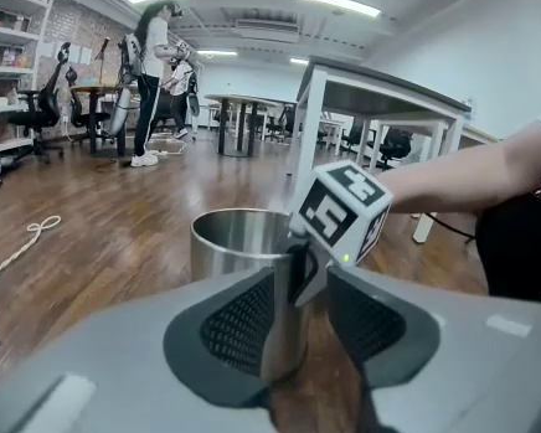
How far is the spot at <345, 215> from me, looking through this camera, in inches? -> around 5.6 inches
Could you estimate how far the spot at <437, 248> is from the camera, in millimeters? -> around 713 millimeters
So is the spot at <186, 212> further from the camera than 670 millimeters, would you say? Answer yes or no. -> yes
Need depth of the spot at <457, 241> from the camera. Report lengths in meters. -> around 0.759 meters
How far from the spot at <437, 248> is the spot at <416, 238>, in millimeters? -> around 128 millimeters
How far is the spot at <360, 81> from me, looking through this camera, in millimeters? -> around 437 millimeters
